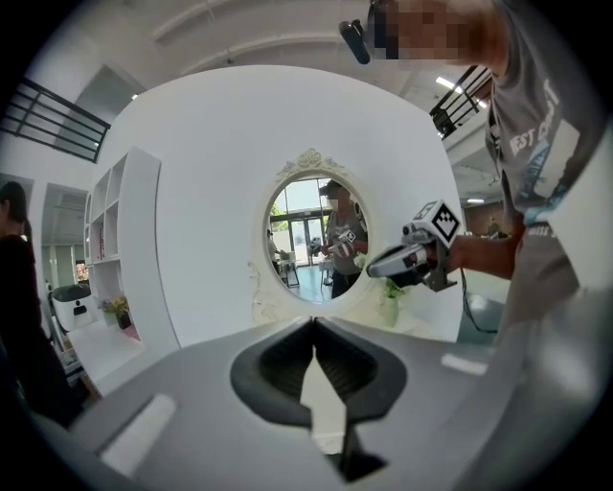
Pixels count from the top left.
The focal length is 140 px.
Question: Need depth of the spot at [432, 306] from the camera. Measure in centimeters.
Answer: About 61.8cm.

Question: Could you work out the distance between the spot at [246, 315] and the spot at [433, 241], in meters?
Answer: About 0.736m.

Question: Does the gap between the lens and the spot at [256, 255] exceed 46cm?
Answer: Yes.

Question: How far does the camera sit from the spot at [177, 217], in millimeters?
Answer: About 645mm.

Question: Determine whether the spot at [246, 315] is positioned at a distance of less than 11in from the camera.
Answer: No.

